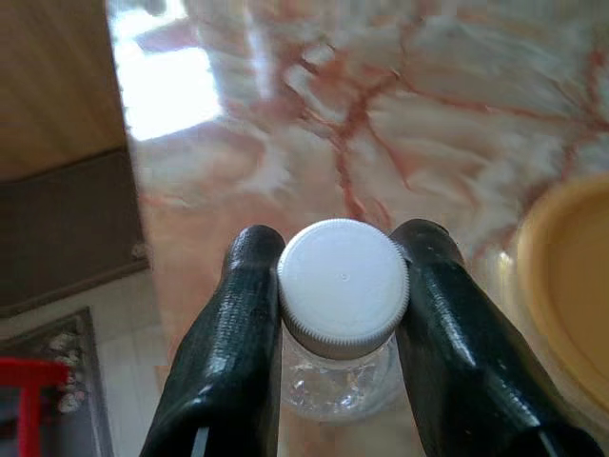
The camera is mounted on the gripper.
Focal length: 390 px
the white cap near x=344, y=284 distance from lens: 79 mm
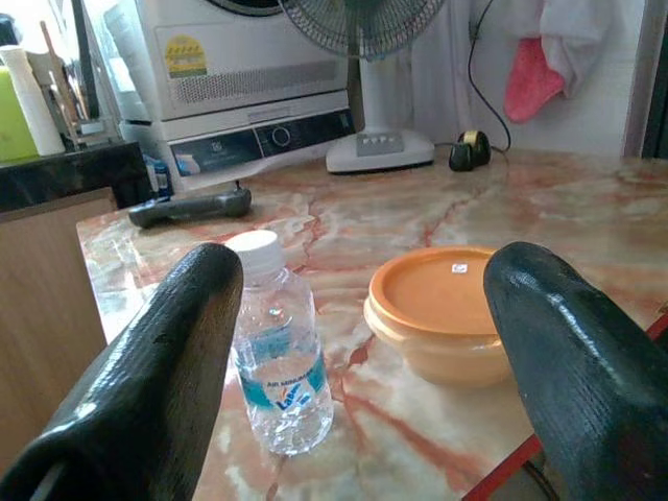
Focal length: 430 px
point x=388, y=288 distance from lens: 320 mm
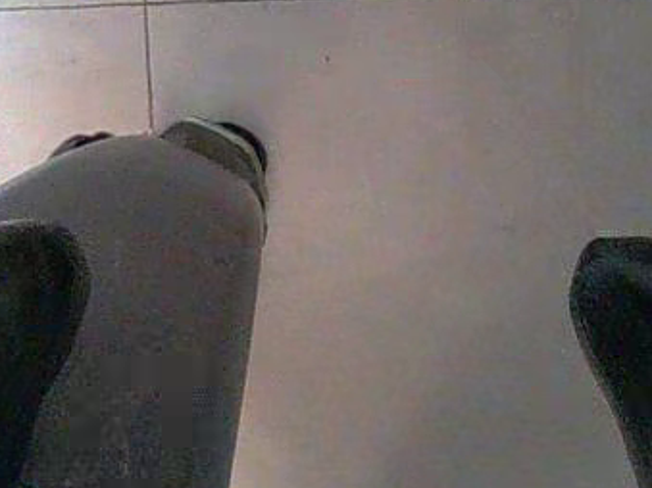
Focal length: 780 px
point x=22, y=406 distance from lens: 85 mm
